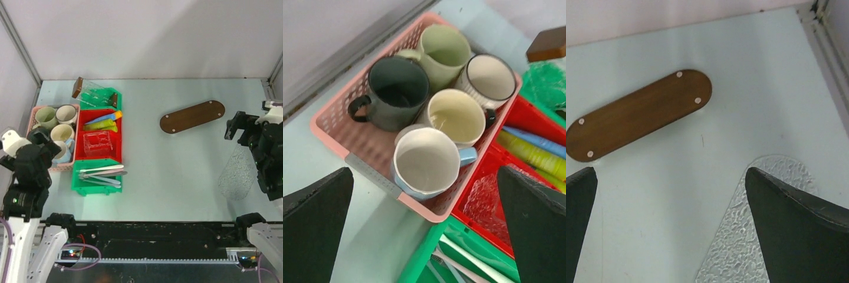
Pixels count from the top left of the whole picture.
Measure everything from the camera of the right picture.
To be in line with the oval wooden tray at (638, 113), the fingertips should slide 6.2cm to the left.
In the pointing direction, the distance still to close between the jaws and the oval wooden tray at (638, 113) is 26.7cm.
